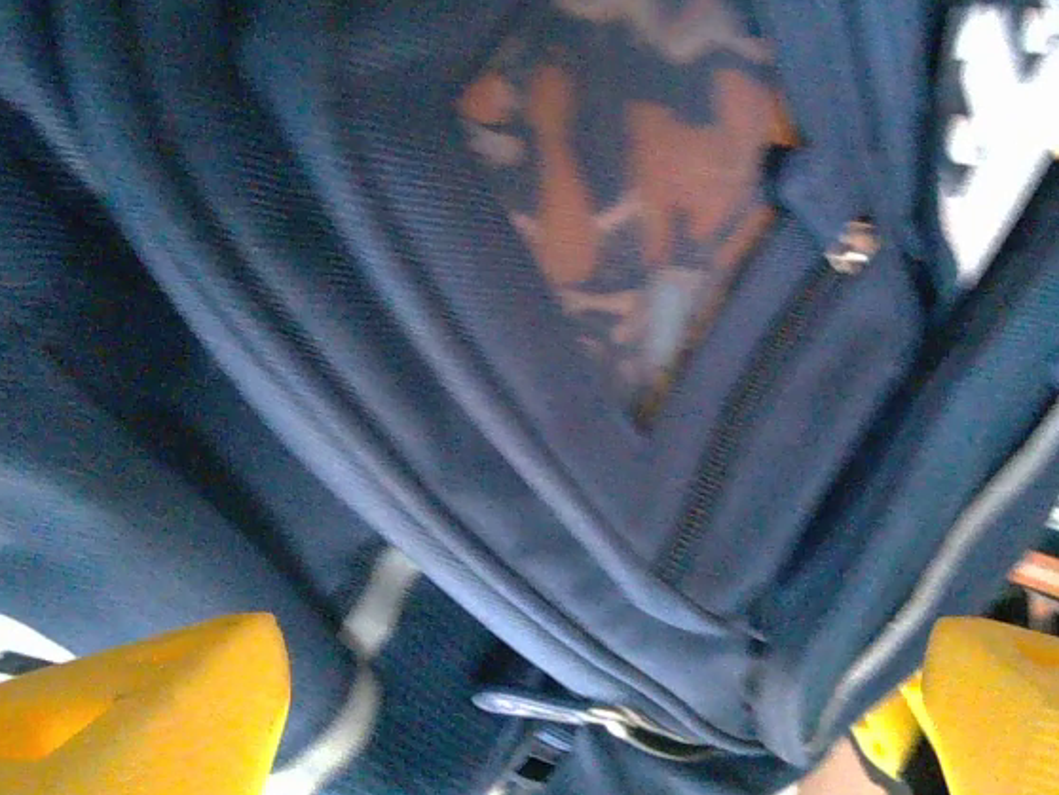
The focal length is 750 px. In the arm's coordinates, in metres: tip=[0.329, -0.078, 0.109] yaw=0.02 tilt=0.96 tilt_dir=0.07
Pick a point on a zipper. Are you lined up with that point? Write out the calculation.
Zipper: pixel (744, 429)
Spot straight below the gripper: (331, 511)
Error right in the image ≈ 0.090 m
Error up in the image ≈ -0.014 m (measured parallel to the ground, though from here the point appears above the landing spot)
Image right, in the arm's axes = (cos(yaw), sin(yaw)) = (cos(0.02), sin(0.02)) = (1.000, 0.020)
Image up, in the arm's axes = (-sin(yaw), cos(yaw)) = (-0.020, 1.000)
Move = error right × image right + error up × image up = 0.090 × (1.000, 0.020) + (-0.014) × (-0.020, 1.000) = (0.090, -0.012) m
Goal = tip + move = (0.329, -0.078) + (0.090, -0.012) = (0.419, -0.090) m
Distance to move = √(0.090² + (-0.012)²) = 0.091 m
Lined up (within 0.02 m)? 0.091 ≥ 0.02, so no
